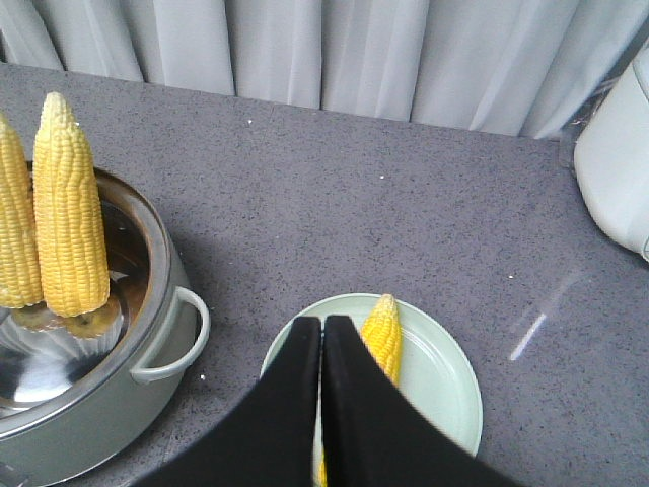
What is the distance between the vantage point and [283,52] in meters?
0.672

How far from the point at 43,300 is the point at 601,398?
524mm

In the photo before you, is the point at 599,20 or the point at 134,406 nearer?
the point at 134,406

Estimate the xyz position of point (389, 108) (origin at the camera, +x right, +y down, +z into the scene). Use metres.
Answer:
(0.093, -0.170, 0.709)

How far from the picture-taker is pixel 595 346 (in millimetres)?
524

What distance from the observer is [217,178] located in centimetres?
63.0

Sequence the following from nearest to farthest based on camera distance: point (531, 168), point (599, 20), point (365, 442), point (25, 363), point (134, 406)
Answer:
point (365, 442) → point (134, 406) → point (25, 363) → point (599, 20) → point (531, 168)

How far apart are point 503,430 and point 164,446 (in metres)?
0.302

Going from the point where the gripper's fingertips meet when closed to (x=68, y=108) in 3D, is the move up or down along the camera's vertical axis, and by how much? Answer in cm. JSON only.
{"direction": "up", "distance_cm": 12.5}

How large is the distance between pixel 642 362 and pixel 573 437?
0.121 meters

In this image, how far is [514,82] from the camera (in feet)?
2.132

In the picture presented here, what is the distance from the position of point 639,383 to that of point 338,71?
50.6cm

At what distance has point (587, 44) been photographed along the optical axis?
1.988 ft

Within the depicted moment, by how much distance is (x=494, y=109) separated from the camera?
686 mm

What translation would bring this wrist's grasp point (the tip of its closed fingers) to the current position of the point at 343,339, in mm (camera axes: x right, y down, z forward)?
(4, -7, -18)

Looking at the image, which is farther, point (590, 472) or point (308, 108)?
point (308, 108)

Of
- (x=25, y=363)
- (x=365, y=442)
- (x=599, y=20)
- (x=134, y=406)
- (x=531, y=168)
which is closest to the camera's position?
(x=365, y=442)

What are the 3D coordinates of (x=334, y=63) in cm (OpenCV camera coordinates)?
(1.4, -22.2, 67.9)

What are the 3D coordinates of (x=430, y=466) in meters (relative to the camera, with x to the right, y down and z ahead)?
(0.013, 0.029, 0.062)

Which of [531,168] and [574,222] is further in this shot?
[531,168]

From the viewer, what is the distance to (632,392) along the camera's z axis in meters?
0.495

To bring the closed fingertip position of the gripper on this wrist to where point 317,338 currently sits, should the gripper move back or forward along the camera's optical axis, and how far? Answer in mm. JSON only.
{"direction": "back", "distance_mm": 18}

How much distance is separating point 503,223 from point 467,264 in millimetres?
84

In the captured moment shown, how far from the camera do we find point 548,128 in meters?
0.699

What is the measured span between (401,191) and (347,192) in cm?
6.9

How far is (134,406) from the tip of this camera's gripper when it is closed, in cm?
30.7

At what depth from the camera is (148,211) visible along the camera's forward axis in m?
0.417
